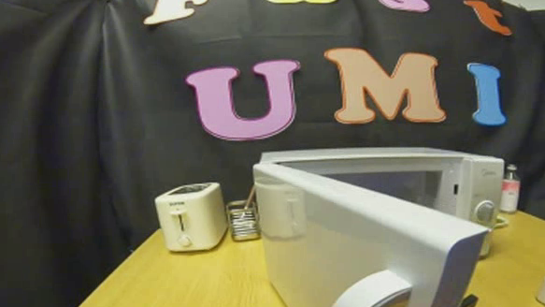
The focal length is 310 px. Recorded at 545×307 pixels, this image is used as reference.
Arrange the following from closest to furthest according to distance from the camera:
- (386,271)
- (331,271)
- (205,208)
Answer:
(386,271)
(331,271)
(205,208)

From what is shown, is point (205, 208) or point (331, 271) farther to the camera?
point (205, 208)

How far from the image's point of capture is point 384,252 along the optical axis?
0.142 m

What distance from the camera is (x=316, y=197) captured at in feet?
0.728

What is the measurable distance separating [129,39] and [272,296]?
2.880 feet

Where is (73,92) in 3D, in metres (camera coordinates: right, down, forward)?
(-0.550, -0.241, 0.700)

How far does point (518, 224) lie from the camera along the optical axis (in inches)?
24.01

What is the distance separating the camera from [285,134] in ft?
2.732

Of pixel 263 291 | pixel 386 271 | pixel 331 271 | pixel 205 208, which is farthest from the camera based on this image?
pixel 205 208

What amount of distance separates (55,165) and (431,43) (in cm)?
114.0

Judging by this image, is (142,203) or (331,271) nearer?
(331,271)

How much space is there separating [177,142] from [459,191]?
70.5 centimetres

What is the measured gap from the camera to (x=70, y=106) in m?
0.689

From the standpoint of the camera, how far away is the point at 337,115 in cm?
83.3

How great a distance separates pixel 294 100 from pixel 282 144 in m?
0.145

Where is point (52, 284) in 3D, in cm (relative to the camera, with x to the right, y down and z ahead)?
(-54.6, 31.0, 51.4)

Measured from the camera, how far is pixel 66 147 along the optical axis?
668 millimetres

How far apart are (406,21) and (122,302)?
1.102 metres

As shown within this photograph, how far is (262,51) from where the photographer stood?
0.811m

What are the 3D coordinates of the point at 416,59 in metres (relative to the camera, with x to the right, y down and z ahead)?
(0.428, -0.360, 0.814)

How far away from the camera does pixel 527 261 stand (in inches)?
15.62

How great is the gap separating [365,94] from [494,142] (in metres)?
0.517

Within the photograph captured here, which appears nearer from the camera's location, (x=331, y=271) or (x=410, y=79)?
(x=331, y=271)
